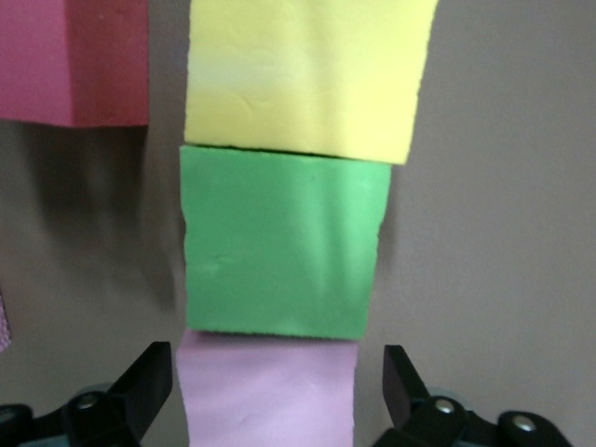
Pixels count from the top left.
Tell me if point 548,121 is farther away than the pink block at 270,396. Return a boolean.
true
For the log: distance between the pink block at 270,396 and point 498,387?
Best guess: 15.3cm.
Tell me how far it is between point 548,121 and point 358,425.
I get 18.5cm.
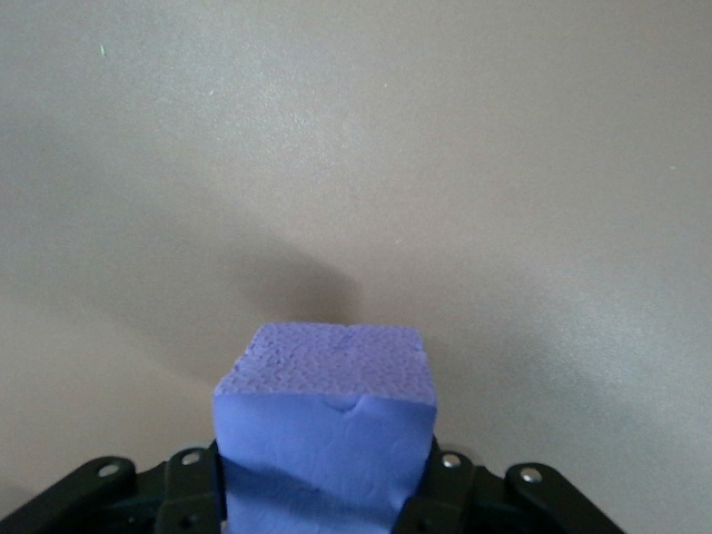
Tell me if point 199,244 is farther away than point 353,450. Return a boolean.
true
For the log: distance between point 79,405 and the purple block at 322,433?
Best guess: 16.6cm.
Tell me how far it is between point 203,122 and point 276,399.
I get 13.9cm.
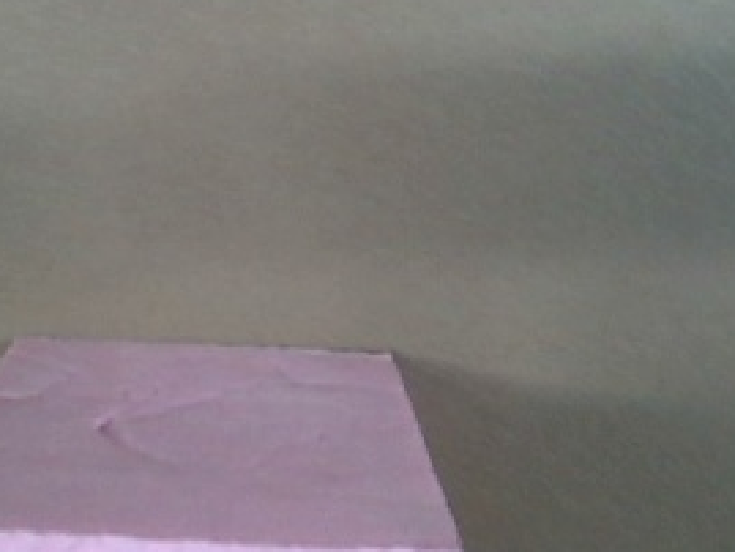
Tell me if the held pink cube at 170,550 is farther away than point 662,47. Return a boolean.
false
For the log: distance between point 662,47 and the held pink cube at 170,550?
Best guess: 10.6cm.
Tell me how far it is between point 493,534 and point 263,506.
I get 7.6cm.
